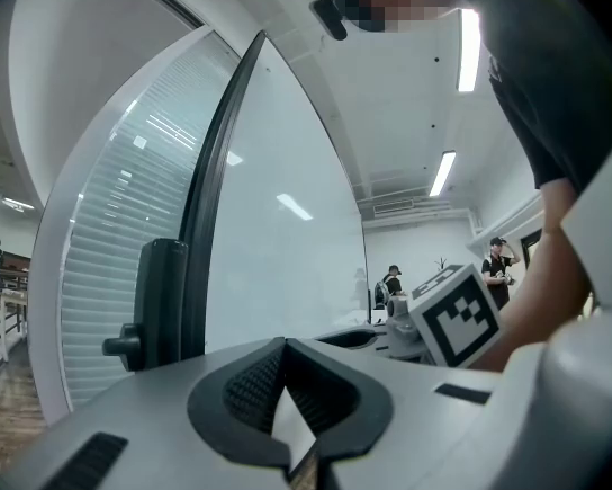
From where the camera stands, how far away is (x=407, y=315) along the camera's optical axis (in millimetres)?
142

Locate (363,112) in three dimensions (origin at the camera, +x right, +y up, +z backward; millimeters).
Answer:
(884, 1932, -2116)

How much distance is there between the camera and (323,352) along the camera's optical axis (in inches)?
3.27

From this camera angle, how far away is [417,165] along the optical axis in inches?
117.46

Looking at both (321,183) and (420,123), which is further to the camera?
(420,123)

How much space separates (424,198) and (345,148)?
2.432 m

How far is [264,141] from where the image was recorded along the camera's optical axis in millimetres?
197

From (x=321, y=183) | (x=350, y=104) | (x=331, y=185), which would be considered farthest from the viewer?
(x=350, y=104)

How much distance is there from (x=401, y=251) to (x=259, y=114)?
4518 mm

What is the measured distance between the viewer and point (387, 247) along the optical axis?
411.9 cm

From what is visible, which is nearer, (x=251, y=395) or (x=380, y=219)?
(x=251, y=395)

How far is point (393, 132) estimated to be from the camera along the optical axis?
239.7 centimetres

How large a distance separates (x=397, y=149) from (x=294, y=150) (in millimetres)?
3326

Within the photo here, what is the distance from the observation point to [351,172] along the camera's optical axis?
3.366 meters

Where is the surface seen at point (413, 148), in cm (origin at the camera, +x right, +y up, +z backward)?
(195.3, 173.4, -263.2)

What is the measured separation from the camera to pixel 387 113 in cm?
208.9

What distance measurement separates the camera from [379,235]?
13.930 ft

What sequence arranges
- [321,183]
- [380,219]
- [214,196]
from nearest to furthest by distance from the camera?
1. [214,196]
2. [321,183]
3. [380,219]

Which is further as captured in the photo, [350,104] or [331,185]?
[350,104]

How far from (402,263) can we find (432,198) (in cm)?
174.8

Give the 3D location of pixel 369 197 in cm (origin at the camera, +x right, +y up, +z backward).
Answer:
(156.7, 116.1, -405.3)

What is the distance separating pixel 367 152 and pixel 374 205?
1.478 metres

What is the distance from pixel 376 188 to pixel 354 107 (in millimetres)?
2033
